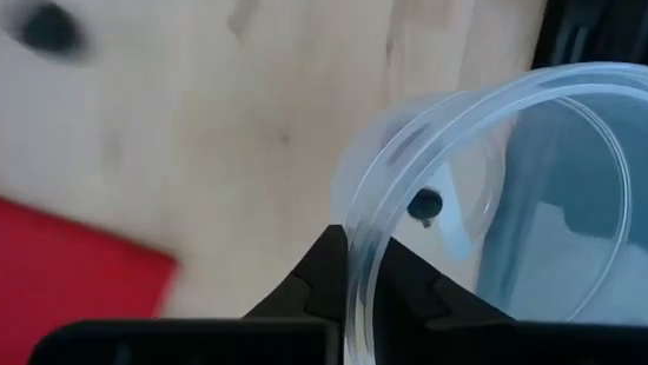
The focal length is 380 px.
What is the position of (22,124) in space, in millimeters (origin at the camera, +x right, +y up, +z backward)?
(-144, 28, -177)

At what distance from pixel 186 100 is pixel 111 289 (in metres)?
0.106

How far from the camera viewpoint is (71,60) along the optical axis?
174mm

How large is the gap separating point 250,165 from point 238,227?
0.121 ft

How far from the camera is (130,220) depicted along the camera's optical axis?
20.1 centimetres

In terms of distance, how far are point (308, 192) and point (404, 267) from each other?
14.5 cm

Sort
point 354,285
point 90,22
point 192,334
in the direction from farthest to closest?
point 90,22 → point 354,285 → point 192,334

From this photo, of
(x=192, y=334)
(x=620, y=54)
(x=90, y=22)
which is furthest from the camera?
(x=620, y=54)

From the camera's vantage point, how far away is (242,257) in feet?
0.726

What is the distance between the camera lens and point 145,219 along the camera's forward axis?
202 millimetres

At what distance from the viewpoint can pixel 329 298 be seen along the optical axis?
2.54 inches

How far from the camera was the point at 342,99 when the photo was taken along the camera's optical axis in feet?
0.682

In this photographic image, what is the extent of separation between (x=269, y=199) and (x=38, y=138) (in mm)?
118

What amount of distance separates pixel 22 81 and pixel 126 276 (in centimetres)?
10.6

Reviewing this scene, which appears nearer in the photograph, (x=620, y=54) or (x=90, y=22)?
(x=90, y=22)

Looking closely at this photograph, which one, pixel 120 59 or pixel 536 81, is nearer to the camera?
pixel 536 81

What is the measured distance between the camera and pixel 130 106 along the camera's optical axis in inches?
7.28

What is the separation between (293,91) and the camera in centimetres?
20.1

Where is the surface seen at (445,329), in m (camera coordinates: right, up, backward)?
(0.015, -0.018, -0.049)

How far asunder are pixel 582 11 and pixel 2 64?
301 millimetres

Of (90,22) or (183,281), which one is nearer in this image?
(90,22)

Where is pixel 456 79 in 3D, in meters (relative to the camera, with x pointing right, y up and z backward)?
(0.076, 0.059, -0.219)

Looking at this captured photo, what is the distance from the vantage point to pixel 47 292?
19.1cm
